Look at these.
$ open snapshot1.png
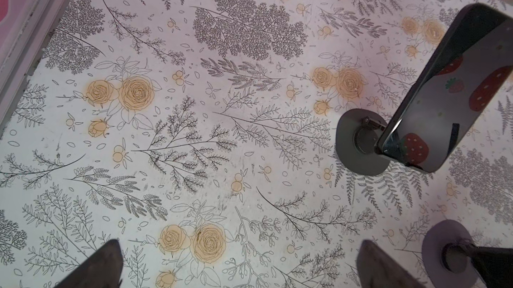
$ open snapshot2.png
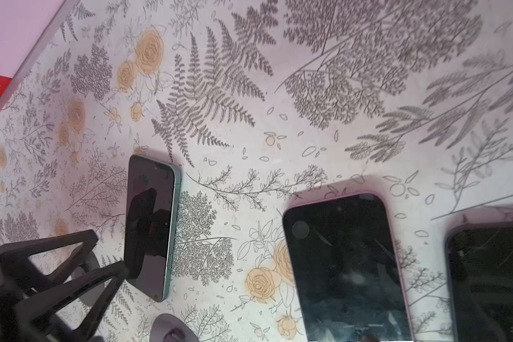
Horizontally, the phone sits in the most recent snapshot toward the left.
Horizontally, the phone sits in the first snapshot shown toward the right.
